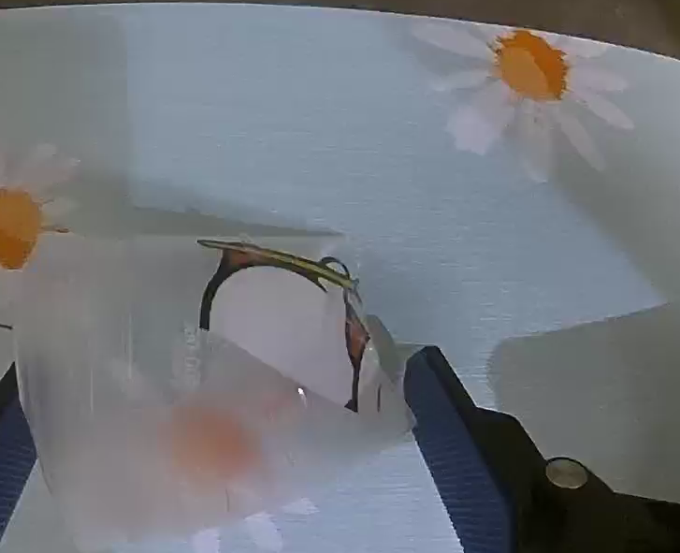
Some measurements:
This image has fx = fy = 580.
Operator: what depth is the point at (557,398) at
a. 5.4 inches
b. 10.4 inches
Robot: a.
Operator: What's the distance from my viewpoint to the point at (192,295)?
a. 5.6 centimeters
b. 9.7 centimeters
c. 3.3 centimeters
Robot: b.
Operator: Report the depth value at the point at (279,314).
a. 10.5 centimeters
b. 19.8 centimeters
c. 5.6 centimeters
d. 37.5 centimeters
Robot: a.
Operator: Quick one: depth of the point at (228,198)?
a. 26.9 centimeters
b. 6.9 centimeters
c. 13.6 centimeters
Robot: c.
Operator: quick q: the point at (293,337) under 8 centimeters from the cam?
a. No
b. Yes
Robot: a.
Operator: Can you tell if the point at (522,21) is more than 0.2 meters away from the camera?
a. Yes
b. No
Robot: b.
